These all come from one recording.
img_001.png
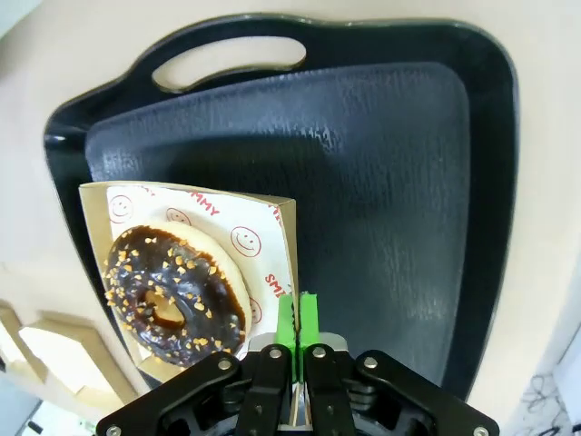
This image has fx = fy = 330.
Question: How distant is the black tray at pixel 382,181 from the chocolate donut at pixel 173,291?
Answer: 4.8 inches

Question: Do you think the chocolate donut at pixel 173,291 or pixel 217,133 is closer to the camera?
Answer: The chocolate donut at pixel 173,291

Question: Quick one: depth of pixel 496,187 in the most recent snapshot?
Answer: 5.8 inches

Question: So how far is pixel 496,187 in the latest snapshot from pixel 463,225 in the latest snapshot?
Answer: 1.4 inches

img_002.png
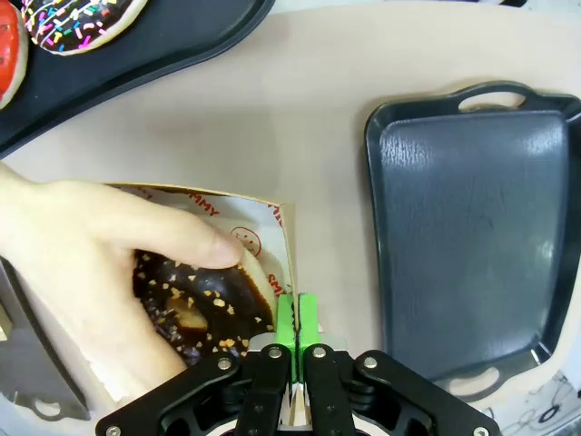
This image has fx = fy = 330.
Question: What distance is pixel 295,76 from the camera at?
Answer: 10.8 inches

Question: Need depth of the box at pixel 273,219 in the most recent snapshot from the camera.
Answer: 5.7 inches

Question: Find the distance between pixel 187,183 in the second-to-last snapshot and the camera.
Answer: 7.7 inches

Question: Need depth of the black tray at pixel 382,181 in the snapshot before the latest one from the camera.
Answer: 6.9 inches

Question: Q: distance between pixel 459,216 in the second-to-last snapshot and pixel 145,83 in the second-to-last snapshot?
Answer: 7.6 inches

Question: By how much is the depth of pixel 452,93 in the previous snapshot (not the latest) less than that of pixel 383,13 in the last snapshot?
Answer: 4.0 inches

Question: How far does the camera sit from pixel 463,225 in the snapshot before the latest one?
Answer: 7.0 inches

